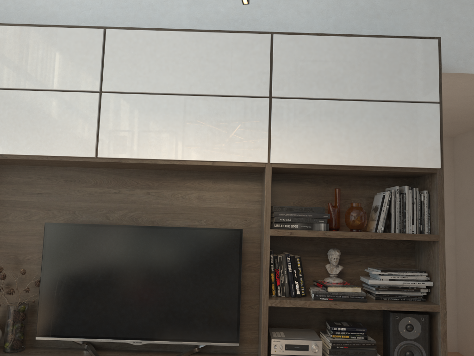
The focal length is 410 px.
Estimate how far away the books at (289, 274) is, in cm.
250.3
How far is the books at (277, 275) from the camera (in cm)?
250.6
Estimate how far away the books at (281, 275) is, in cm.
249.9
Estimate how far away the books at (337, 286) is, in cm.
248.3
